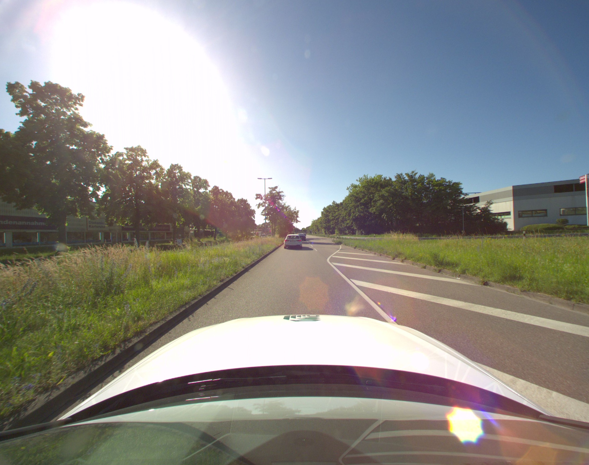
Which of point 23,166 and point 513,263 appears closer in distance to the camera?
point 513,263

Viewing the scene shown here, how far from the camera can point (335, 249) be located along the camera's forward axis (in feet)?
66.5

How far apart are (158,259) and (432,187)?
42.8m

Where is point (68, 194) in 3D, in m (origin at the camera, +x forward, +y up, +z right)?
(20.63, 3.36, -21.59)

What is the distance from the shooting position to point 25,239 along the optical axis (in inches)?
1163

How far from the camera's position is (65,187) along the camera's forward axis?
21125 mm

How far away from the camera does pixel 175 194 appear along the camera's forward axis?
40.5m

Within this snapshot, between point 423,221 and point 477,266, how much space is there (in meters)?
37.1

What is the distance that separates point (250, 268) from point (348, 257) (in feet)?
22.0

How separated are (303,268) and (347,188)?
62793 millimetres

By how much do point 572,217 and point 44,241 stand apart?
75.2 meters

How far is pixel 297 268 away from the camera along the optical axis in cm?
939

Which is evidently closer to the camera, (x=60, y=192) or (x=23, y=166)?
(x=23, y=166)

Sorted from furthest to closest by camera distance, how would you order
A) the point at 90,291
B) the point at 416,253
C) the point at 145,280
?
the point at 416,253 → the point at 145,280 → the point at 90,291

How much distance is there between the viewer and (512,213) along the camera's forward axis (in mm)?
37957

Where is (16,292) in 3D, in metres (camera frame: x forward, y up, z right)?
(3.78, -1.04, -4.84)

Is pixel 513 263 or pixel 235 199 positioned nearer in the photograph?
pixel 513 263

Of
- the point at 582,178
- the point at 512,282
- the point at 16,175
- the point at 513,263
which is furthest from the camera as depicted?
the point at 582,178

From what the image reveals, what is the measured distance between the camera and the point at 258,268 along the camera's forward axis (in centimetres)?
971

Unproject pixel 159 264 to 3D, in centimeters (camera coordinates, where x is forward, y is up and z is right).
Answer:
(650, -98, -410)

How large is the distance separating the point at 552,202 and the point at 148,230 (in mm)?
73951

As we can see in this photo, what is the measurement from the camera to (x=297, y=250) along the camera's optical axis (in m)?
19.8

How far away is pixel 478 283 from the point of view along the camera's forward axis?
637cm
